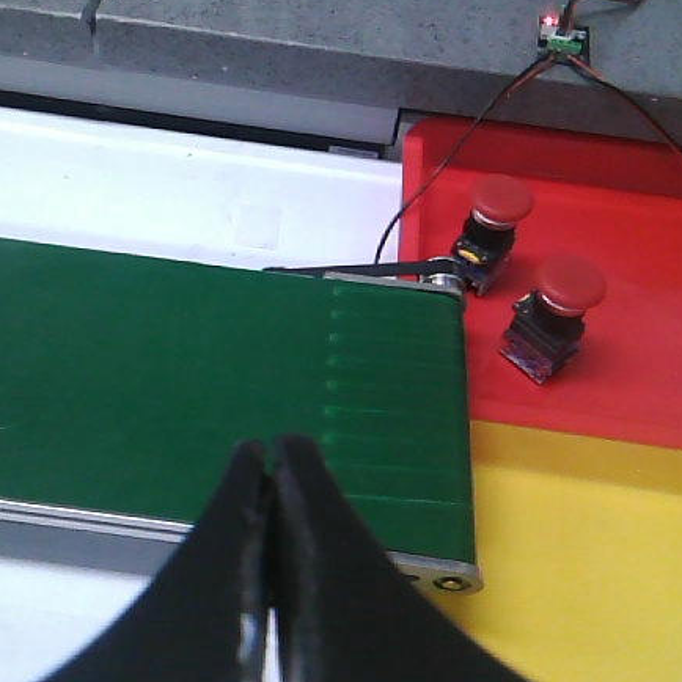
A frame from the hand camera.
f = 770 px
how wide the red button at (569, 282) is?
My estimate is 36 mm.

Need depth of the red plastic tray from the camera.
I'd say 482 mm.

